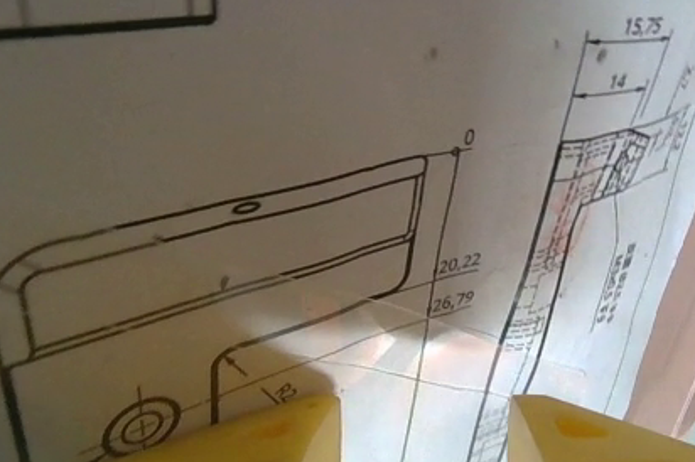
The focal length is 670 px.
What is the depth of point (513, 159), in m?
0.09
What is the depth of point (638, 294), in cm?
13.2
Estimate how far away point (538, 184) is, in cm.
9.6
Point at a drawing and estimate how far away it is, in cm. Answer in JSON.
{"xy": [137, 314], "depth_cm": 6.5}
